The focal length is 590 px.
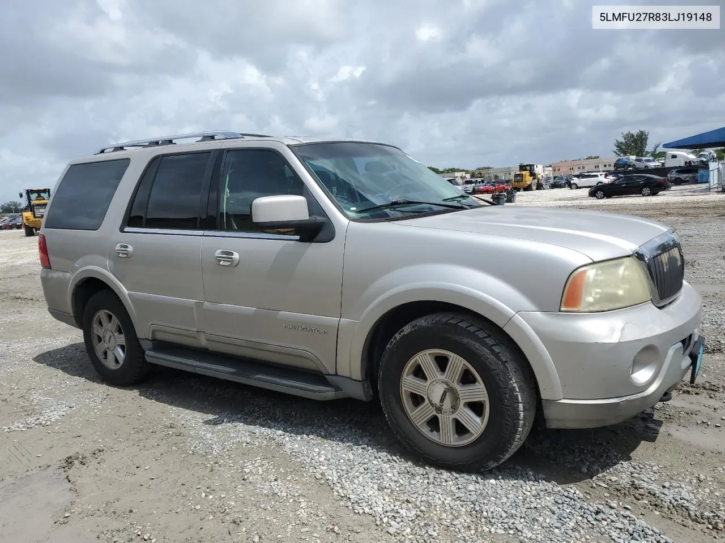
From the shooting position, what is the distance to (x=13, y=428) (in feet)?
14.0

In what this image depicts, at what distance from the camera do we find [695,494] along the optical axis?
2.87 m

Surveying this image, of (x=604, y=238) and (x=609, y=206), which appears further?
(x=609, y=206)

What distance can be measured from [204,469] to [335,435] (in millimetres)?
828

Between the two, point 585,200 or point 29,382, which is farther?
point 585,200

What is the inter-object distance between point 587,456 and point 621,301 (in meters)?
0.99

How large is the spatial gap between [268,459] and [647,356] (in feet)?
7.06

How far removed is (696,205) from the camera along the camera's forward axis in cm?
2138

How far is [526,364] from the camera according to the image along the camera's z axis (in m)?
2.96

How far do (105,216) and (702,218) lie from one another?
16438 mm

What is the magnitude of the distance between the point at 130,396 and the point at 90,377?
84 cm

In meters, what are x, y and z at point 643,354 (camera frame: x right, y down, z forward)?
(1.35, 0.40, 2.82)

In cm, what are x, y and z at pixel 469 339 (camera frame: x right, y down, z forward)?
(55, 35, 299)

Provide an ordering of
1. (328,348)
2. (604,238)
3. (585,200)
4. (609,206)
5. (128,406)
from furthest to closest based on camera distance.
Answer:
(585,200)
(609,206)
(128,406)
(328,348)
(604,238)

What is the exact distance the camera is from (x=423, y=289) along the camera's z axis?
313cm

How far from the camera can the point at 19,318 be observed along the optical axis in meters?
8.60

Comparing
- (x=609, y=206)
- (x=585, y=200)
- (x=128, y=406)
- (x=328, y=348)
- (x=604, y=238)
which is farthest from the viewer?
(x=585, y=200)

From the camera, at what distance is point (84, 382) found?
5273 mm

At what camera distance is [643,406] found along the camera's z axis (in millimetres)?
2881

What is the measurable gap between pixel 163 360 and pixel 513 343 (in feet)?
9.21

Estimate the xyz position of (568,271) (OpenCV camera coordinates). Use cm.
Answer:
(98, 0, 279)

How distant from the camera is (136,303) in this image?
4.65m

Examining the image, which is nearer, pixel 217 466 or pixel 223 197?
pixel 217 466
